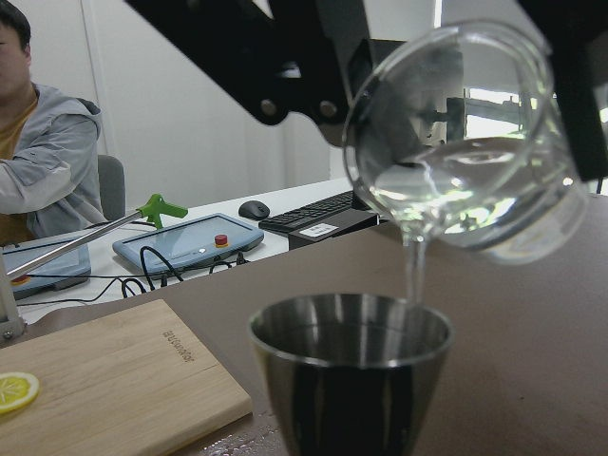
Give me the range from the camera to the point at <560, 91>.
110 mm
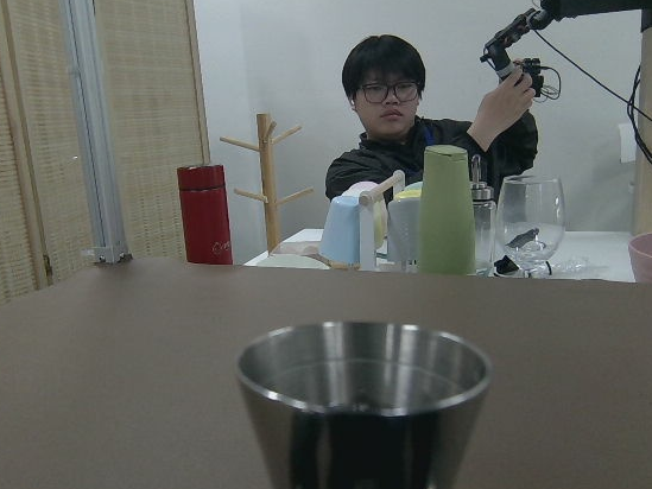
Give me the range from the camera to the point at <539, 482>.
275 mm
